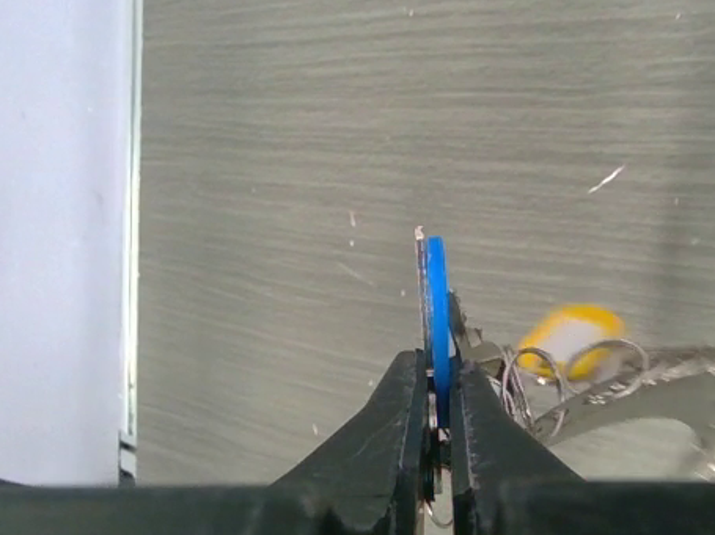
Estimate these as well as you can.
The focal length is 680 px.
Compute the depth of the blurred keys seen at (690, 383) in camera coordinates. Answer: I'd estimate 35.4 cm.
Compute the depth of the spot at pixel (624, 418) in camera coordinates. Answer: I'd estimate 37.5 cm.
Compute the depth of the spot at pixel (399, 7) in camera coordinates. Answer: I'd estimate 46.1 cm.
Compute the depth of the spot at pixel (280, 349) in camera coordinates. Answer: I'd estimate 54.8 cm.
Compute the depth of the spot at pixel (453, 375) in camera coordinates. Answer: I'd estimate 12.7 cm.
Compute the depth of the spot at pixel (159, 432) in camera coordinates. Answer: I'd estimate 65.0 cm.
